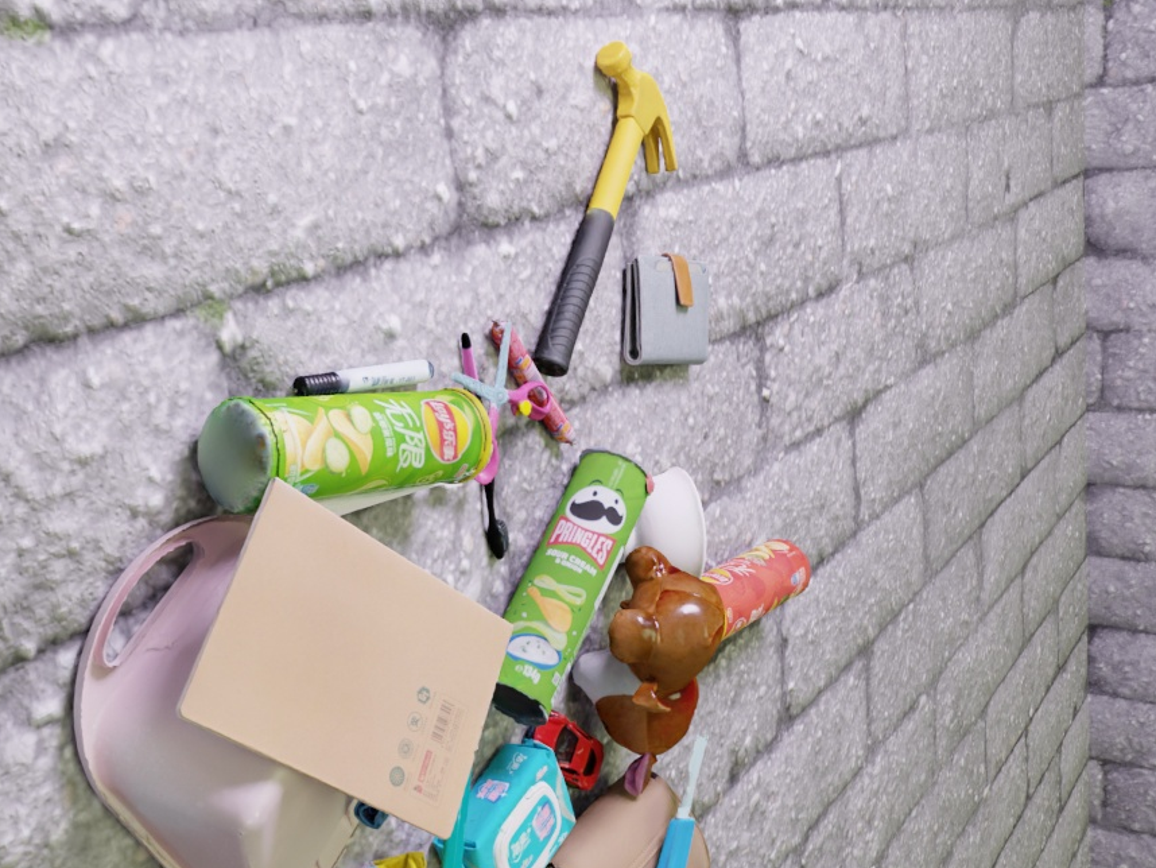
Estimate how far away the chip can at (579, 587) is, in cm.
103.1
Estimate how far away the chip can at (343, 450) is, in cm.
82.2
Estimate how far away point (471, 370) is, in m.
0.976
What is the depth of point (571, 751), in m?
1.069
